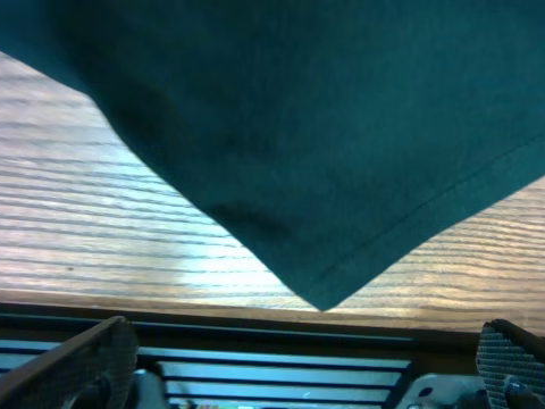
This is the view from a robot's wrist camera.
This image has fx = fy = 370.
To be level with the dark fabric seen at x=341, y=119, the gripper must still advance 2 in.
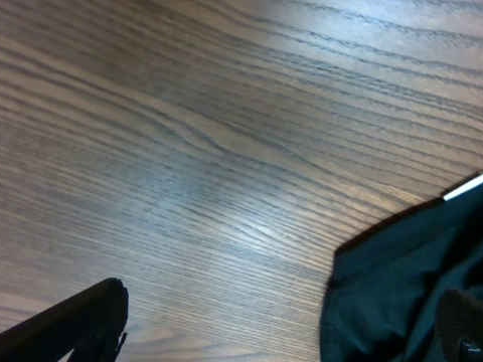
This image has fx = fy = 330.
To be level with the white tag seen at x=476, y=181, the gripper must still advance 4 in.
